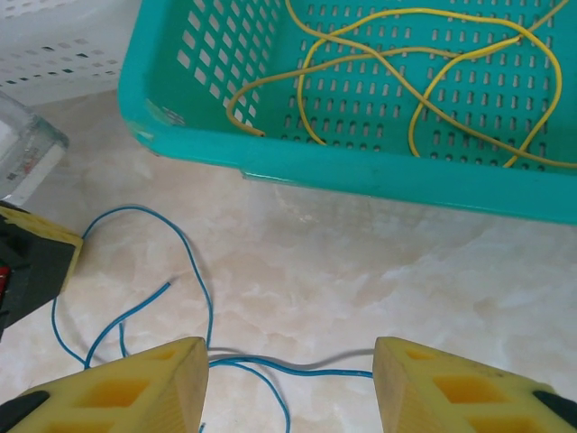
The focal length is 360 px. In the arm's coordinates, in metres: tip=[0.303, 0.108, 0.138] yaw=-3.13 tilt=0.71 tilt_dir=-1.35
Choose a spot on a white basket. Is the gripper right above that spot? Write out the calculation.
White basket: pixel (54, 54)
Going straight down, the gripper lands at: (326, 327)
Error right in the image ≈ -0.147 m
Error up in the image ≈ 0.154 m
Image right, in the arm's axes = (cos(yaw), sin(yaw)) = (cos(-3.13), sin(-3.13)) = (-1.000, -0.012)
Image up, in the arm's axes = (-sin(yaw), cos(yaw)) = (0.012, -1.000)
Move = error right × image right + error up × image up = -0.147 × (-1.000, -0.012) + 0.154 × (0.012, -1.000) = (0.149, -0.152) m
New position = tip + move = (0.303, 0.108) + (0.149, -0.152) = (0.452, -0.044) m
Length of the move = √(0.149² + (-0.152)²) = 0.213 m
Lined up (within 0.02 m)? 0.213 ≥ 0.02, so no
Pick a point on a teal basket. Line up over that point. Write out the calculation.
Teal basket: pixel (361, 171)
Going straight down, the gripper lands at: (326, 327)
Error right in the image ≈ 0.022 m
Error up in the image ≈ 0.058 m
Image right, in the arm's axes = (cos(yaw), sin(yaw)) = (cos(-3.13), sin(-3.13)) = (-1.000, -0.012)
Image up, in the arm's axes = (-sin(yaw), cos(yaw)) = (0.012, -1.000)
Move = error right × image right + error up × image up = 0.022 × (-1.000, -0.012) + 0.058 × (0.012, -1.000) = (-0.021, -0.058) m
New position = tip + move = (0.303, 0.108) + (-0.021, -0.058) = (0.282, 0.050) m
Length of the move = √((-0.021)² + (-0.058)²) = 0.062 m
Lined up already (within 0.02 m)? 0.062 ≥ 0.02, so no
